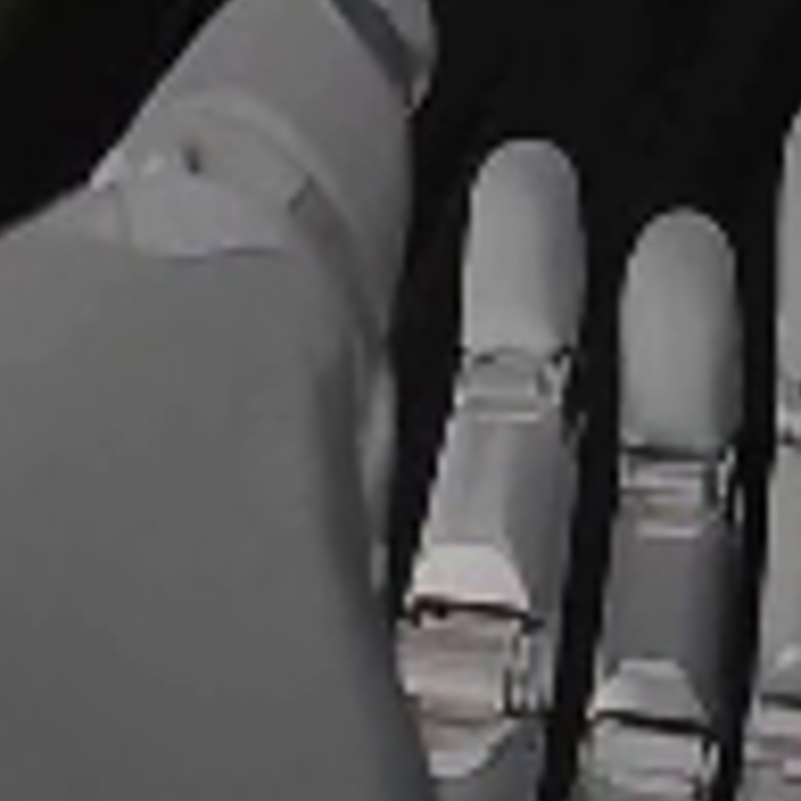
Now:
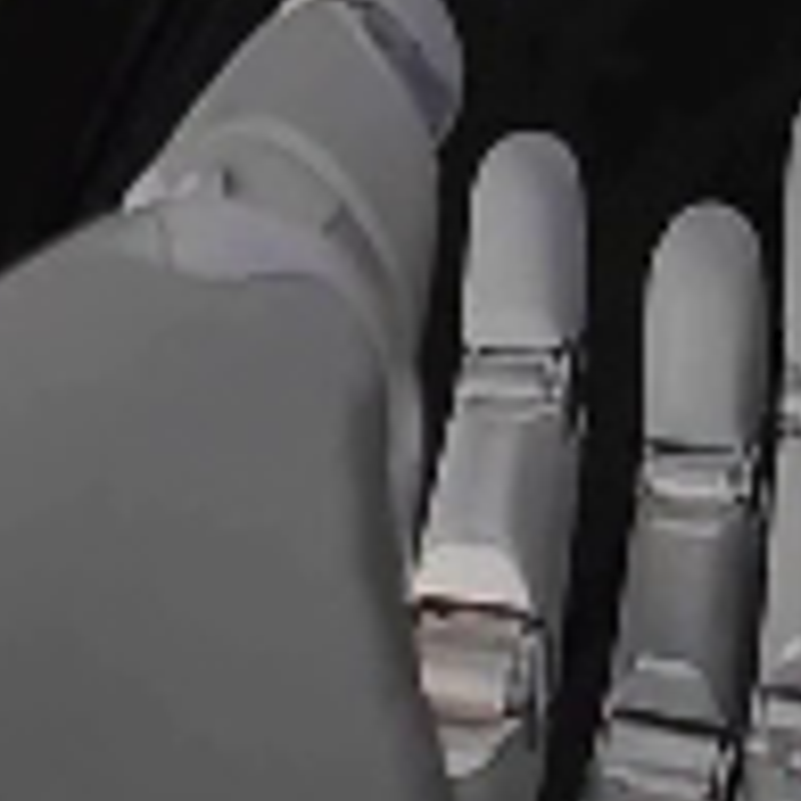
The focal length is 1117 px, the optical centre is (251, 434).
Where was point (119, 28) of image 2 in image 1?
out of view
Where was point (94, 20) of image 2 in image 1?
out of view
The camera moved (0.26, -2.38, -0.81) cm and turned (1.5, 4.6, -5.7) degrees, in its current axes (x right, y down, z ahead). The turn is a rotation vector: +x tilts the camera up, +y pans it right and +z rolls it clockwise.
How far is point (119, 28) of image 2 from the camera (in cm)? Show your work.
Same point in image 1: out of view, so can't triangulate
Depth ≈ 122.3 cm
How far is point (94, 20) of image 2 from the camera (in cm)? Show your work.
Same point in image 1: out of view, so can't triangulate
Depth ≈ 121.1 cm
